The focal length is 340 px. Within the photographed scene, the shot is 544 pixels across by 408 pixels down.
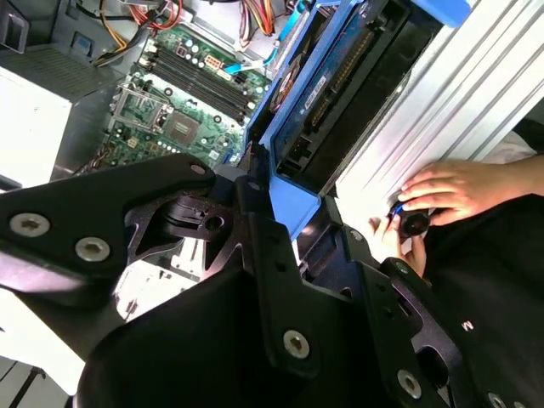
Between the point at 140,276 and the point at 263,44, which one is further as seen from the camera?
the point at 140,276

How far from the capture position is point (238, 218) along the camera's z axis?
10.0 centimetres

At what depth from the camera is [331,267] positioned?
117 millimetres

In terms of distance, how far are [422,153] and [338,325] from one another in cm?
51.0

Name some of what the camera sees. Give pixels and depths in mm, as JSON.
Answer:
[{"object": "blue carrier", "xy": [294, 199], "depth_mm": 135}]

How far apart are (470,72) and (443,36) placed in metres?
0.07

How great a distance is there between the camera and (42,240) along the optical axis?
0.205 feet

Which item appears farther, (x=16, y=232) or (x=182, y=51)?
(x=182, y=51)

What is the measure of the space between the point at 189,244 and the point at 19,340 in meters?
0.43

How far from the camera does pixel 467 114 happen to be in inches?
19.46

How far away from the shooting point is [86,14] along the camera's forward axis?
1.372 ft

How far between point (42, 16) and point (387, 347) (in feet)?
1.65

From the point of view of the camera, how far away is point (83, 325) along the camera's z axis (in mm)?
63

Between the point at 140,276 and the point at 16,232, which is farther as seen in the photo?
the point at 140,276

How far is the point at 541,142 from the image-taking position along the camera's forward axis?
2.629ft

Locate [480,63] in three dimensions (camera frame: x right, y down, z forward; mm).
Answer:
(290, -192, 460)

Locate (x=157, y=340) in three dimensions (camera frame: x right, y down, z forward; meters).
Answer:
(-0.020, 0.025, 0.061)

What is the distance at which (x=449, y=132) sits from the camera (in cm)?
50.9
